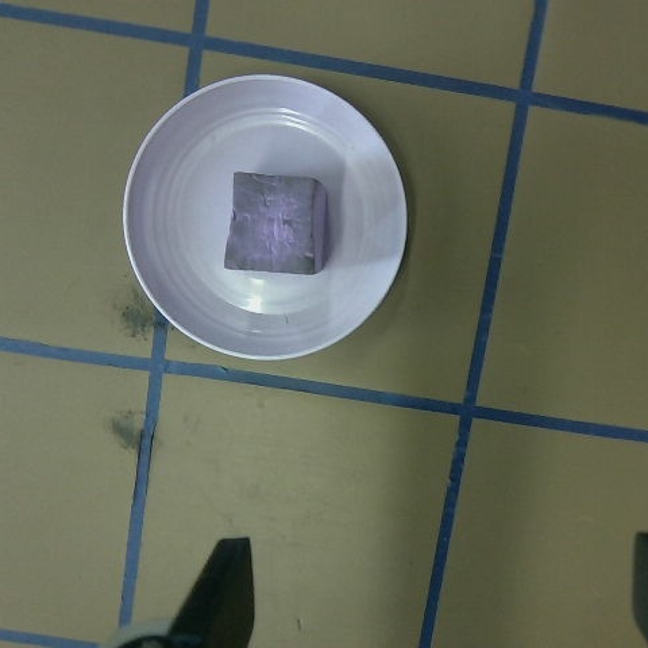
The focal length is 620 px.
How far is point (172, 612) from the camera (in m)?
0.502
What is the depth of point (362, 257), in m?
0.464
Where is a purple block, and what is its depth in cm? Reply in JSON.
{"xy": [276, 223], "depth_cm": 40.4}
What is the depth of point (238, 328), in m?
0.464
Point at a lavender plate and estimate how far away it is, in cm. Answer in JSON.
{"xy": [346, 290], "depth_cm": 46.6}
